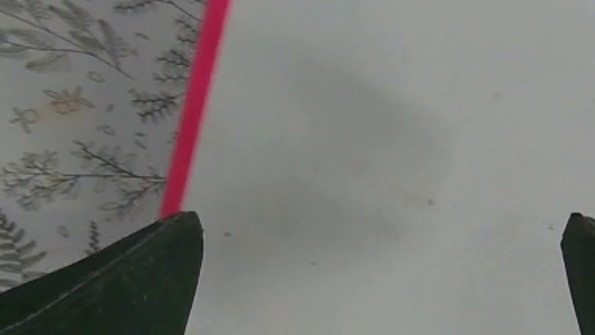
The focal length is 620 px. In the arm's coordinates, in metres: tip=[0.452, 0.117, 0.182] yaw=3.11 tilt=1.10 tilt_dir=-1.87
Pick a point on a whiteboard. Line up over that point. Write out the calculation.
Whiteboard: pixel (513, 19)
Where the gripper would land: (301, 234)
Offset right in the picture ≈ 0.047 m
Offset up in the picture ≈ 0.064 m
Picture right, in the arm's axes = (cos(yaw), sin(yaw)) = (cos(3.11), sin(3.11)) = (-1.000, 0.032)
Picture up, in the arm's axes = (-sin(yaw), cos(yaw)) = (-0.032, -1.000)
Move = offset right * picture right + offset up * picture up = 0.047 * (-1.000, 0.032) + 0.064 * (-0.032, -1.000) = (-0.049, -0.062) m
Goal = tip + move = (0.452, 0.117) + (-0.049, -0.062) = (0.403, 0.055) m
Distance to move = sqrt((-0.049)^2 + (-0.062)^2) = 0.079 m
Lined up before moving (within 0.02 m)? 0.079 >= 0.02, so no
